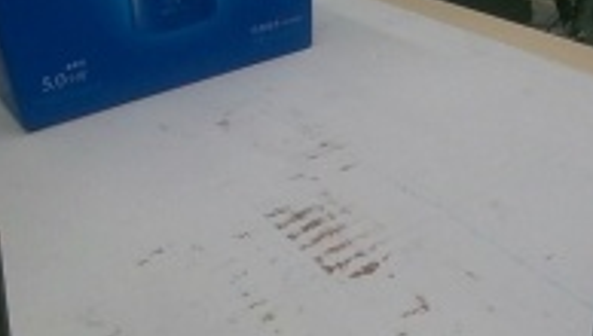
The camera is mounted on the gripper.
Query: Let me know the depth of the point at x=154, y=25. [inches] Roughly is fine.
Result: 20 in
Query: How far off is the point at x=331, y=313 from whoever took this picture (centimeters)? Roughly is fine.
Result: 31 cm
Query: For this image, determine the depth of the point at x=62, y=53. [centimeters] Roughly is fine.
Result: 49 cm
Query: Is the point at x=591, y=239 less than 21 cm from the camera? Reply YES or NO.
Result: NO
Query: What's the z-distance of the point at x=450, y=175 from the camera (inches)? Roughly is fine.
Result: 16 in
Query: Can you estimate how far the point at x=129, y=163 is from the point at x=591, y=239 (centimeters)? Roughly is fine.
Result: 28 cm
